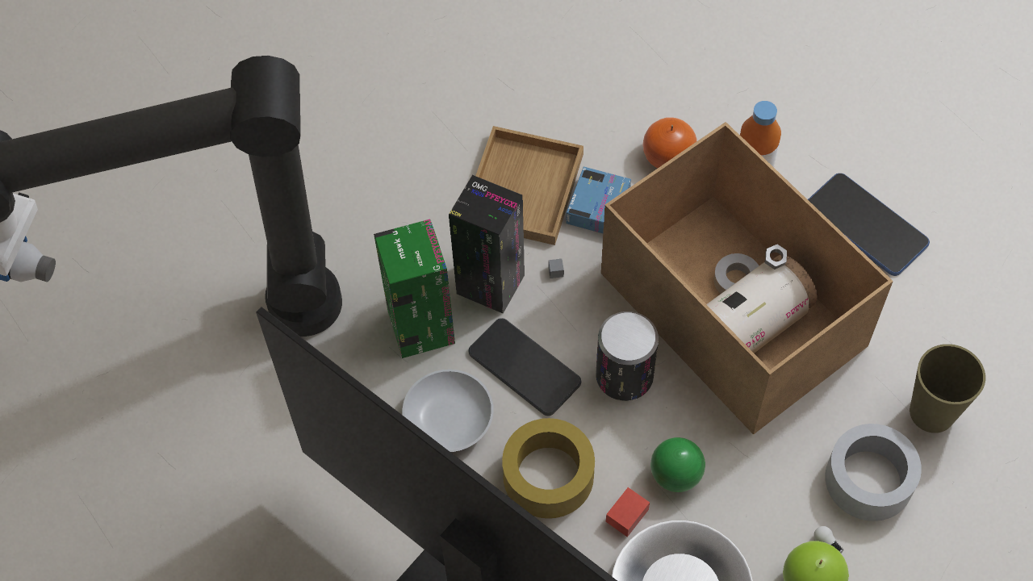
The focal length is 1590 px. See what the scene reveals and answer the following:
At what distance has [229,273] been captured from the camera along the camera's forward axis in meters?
2.122

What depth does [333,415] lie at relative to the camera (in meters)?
1.691

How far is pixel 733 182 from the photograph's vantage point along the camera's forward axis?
2.090 meters

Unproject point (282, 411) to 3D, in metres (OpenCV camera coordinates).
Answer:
(-0.297, 0.155, 2.020)

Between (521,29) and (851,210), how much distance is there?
1.801ft

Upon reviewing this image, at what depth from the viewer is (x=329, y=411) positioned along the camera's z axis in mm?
1688

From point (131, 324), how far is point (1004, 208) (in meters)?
1.180

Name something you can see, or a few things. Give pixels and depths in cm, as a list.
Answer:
- can (626, 355): 192.8 cm
- cup (947, 383): 198.7 cm

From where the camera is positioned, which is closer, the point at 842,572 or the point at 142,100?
the point at 842,572

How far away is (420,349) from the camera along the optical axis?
2.047 metres

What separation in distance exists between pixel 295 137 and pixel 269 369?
0.449 m

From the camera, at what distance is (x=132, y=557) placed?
192.7 cm

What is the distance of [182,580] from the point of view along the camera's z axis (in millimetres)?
1912

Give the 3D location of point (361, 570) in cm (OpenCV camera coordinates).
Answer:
(-18.7, 33.7, 191.4)

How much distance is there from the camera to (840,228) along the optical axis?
6.988 ft

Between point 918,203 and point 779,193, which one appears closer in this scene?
point 779,193

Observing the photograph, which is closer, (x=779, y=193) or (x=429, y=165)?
(x=779, y=193)

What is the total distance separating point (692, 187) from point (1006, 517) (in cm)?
57.4
